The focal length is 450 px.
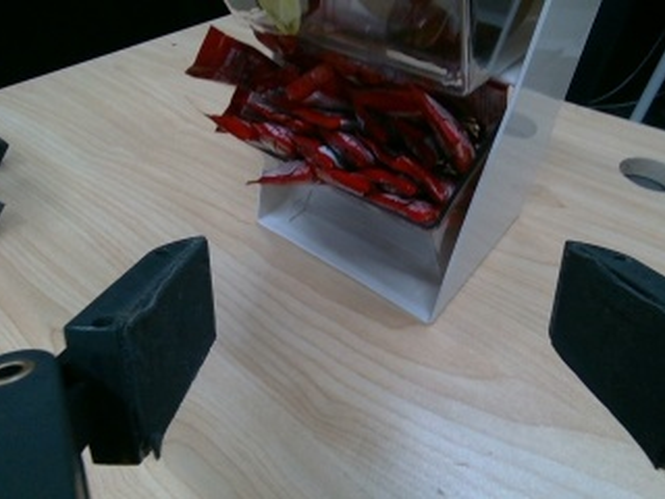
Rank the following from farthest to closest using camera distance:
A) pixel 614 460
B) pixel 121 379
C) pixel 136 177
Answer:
pixel 136 177, pixel 614 460, pixel 121 379

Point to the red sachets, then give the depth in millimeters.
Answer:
(362, 146), 198 millimeters

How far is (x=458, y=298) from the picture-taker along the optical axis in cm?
26.3

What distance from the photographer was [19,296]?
0.264 m

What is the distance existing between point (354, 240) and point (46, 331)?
0.182 metres

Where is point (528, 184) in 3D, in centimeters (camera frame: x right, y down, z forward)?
(13.1, -4.4, 29.7)

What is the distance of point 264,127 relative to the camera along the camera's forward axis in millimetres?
214

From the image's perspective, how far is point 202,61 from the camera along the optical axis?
20.7 centimetres

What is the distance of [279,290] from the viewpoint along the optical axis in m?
0.268

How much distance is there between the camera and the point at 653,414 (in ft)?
0.231

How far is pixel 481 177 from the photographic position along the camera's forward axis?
0.201m

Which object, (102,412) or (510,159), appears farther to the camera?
(510,159)

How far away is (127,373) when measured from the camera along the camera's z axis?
0.217ft

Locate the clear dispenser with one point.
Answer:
[485,196]

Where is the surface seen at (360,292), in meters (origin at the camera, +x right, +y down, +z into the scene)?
(0.017, 0.025, 0.266)

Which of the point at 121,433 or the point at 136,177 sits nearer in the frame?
the point at 121,433

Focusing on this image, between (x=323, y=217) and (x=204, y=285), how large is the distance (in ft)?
0.717

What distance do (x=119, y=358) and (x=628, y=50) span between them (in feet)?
6.197

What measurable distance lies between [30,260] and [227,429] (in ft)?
0.580
